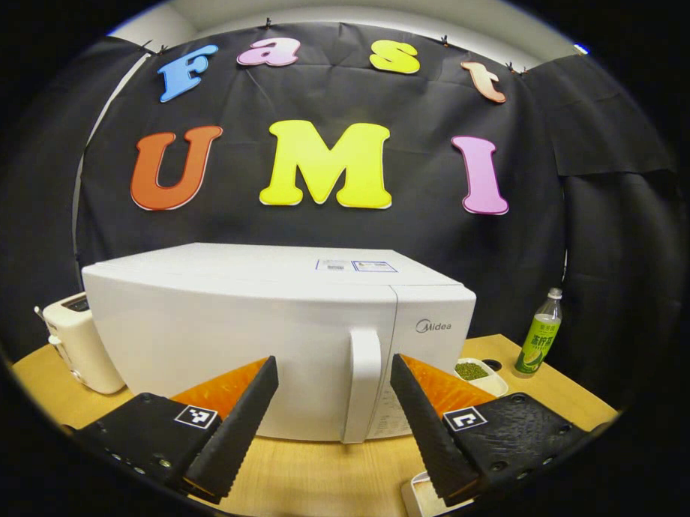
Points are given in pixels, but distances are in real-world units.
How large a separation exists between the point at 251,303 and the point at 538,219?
0.896 metres

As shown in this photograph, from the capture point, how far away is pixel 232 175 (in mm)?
550

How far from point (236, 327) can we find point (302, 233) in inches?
17.31

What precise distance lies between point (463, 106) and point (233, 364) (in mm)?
952

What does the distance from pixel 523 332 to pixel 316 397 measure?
0.843m

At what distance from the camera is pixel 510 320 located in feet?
2.111

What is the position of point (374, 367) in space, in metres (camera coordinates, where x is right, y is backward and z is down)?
(0.020, -0.146, 0.084)

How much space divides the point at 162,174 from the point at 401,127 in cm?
72.4

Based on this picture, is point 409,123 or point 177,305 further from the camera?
point 409,123

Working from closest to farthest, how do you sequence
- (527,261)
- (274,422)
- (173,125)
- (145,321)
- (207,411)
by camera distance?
(207,411), (145,321), (274,422), (173,125), (527,261)

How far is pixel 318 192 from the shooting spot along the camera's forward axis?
57.7 cm

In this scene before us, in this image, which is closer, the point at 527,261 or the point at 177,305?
the point at 177,305

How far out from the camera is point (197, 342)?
160 millimetres

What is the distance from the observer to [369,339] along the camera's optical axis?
0.159 m

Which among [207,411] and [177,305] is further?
[177,305]

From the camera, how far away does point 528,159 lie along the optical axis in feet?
1.998

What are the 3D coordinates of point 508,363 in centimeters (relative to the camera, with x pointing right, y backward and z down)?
(35.8, -38.5, 26.0)

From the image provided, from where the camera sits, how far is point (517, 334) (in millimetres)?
654

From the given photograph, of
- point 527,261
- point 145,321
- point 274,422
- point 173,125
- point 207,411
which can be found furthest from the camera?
point 527,261

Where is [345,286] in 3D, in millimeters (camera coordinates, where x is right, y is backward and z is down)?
(0, -177, 24)

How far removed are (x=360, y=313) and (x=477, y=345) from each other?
0.514 m

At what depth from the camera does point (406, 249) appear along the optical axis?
599mm

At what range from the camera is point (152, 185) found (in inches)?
20.15
